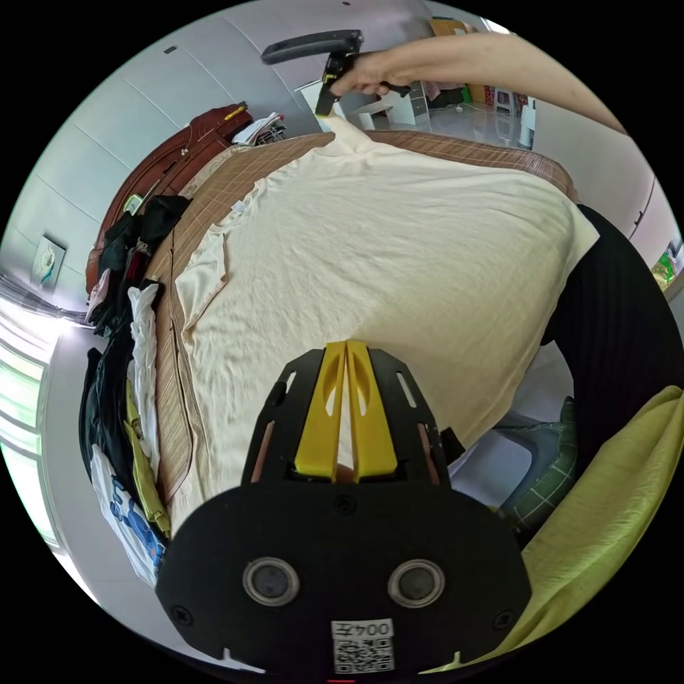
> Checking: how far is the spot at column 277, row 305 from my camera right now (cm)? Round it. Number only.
26
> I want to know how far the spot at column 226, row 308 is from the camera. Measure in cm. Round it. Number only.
31
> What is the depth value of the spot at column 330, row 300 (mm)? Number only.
220
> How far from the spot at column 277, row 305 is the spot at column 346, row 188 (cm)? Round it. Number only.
25
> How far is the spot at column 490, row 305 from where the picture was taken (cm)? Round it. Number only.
14
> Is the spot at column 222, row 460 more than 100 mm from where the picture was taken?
yes
